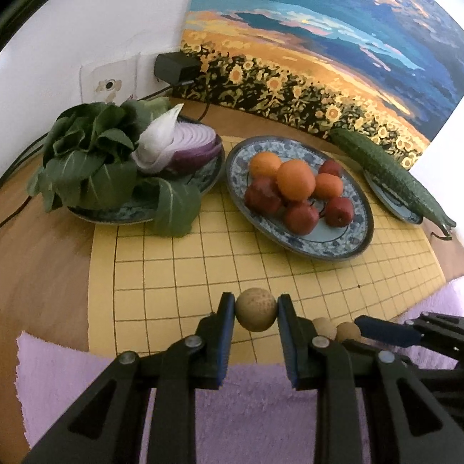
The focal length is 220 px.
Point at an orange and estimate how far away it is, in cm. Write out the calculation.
Pixel: (295, 176)
Edge pixels: (276, 180), (315, 180)
Apparent size = 315 - 276 = 39 px
True size ≈ 3.1 cm
Distance from the camera = focal length * true size / apparent size = 220 * 3.1 / 39 = 17.5 cm
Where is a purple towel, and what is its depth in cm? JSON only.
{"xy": [255, 421], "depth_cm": 10.5}
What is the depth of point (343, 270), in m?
0.20
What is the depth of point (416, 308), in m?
0.19
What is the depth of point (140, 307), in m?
0.13
